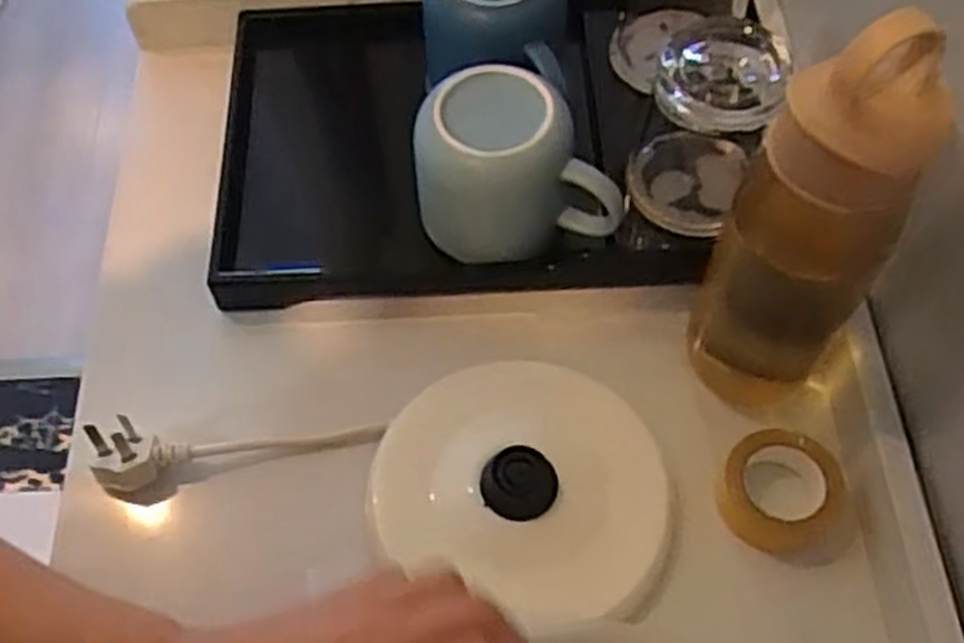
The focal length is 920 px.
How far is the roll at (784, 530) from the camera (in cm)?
45.2
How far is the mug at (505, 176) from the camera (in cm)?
50.4
